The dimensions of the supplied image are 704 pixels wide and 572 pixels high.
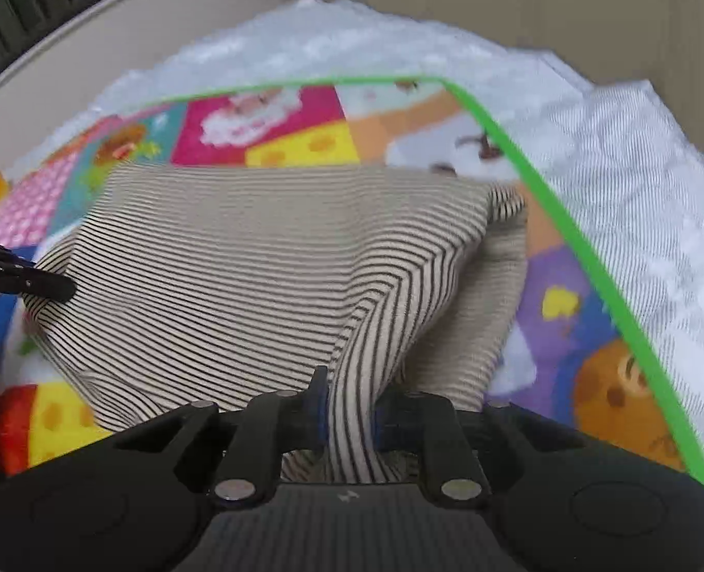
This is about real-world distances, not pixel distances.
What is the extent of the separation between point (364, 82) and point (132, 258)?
0.869 ft

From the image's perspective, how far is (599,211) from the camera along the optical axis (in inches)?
8.05

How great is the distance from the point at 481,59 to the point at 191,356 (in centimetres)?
43.1

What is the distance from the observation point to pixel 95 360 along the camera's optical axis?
17.1 cm

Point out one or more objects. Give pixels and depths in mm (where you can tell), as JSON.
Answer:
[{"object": "garment", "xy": [266, 257]}, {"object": "white textured cover", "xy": [663, 226], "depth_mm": 190}, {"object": "mat", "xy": [575, 329], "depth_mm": 152}]

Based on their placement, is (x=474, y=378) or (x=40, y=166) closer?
(x=474, y=378)

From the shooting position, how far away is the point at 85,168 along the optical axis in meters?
0.404

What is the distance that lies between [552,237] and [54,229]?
482mm

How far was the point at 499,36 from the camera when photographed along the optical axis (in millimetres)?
414

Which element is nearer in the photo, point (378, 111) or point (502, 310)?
point (502, 310)

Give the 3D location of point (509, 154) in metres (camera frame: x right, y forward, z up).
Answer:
(0.106, 0.226, 0.087)

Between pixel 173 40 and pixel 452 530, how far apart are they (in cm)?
187.1

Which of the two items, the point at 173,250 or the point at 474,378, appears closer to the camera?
the point at 474,378

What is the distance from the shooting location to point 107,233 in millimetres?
202

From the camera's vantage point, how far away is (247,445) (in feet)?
0.217

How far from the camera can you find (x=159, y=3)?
114.1 centimetres

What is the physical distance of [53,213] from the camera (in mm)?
363

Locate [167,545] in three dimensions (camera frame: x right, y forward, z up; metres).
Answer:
(-0.027, 0.041, -0.038)
